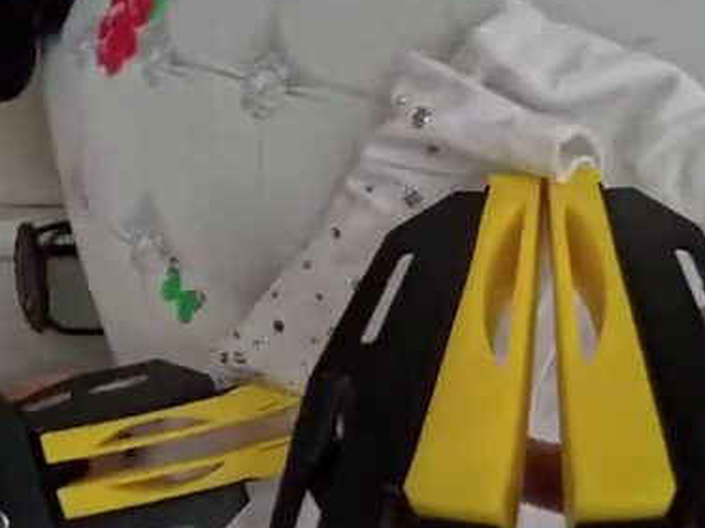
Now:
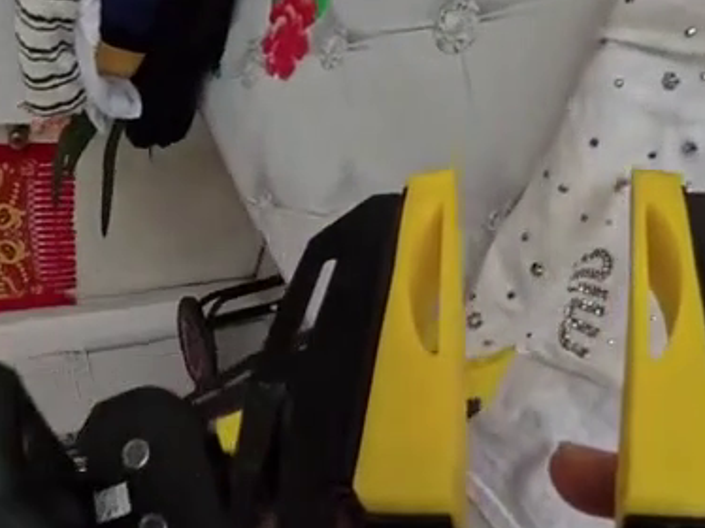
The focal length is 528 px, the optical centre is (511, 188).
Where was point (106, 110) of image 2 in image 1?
out of view
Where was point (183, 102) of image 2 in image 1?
[22, 60]
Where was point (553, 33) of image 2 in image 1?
[345, 135]
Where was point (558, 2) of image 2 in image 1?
[357, 104]
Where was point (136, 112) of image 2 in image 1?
out of view
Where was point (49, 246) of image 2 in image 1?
out of view
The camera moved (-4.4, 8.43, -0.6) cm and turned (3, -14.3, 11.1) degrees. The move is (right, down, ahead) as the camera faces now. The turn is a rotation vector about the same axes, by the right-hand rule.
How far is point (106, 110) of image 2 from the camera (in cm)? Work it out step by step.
In image 1: out of view, so can't triangulate
Estimated depth ≈ 50.7 cm
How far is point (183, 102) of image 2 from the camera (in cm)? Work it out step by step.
In image 1: (22, 60)
Lens distortion: too large to triangulate
Estimated depth ≈ 58.3 cm
